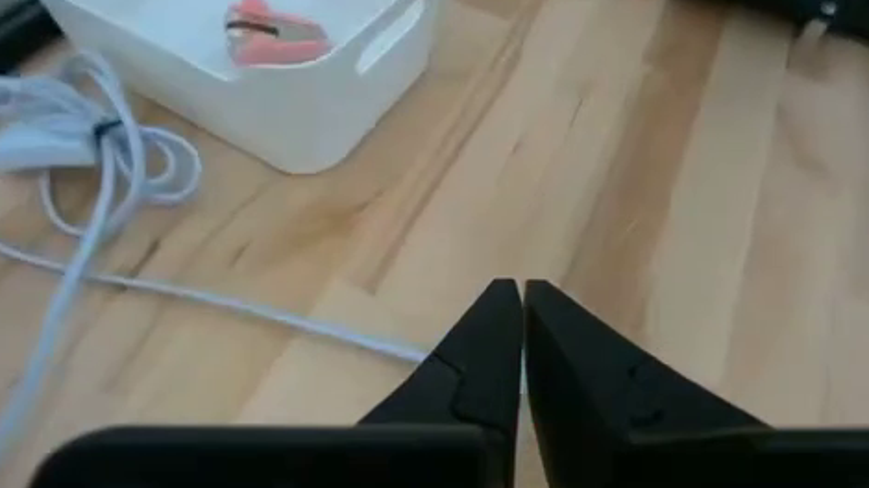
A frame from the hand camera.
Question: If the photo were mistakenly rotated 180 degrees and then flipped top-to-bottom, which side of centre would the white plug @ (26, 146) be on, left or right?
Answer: right

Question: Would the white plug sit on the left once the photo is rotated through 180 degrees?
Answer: no

